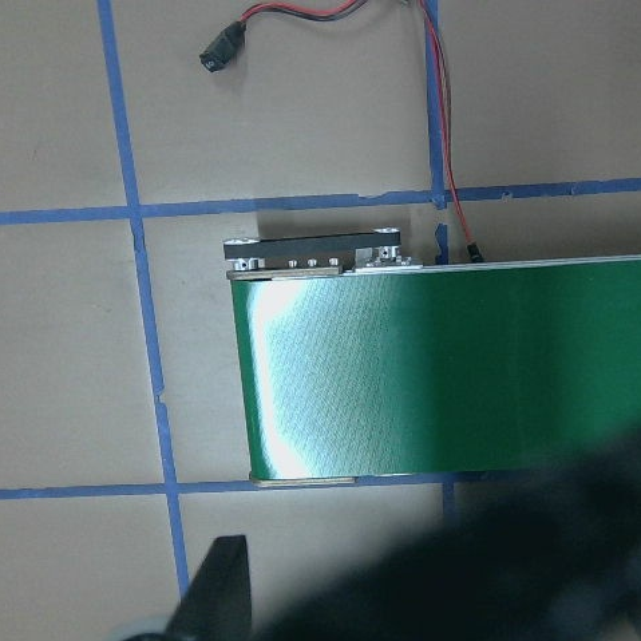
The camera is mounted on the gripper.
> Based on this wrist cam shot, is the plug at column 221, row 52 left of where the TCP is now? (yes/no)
yes
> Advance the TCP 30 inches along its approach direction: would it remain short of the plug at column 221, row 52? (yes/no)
no
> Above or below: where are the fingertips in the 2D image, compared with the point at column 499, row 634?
above
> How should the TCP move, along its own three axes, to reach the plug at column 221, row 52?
left 5.2 inches, up 8.6 inches, forward 12.2 inches
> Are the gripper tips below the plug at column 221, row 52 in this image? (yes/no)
yes
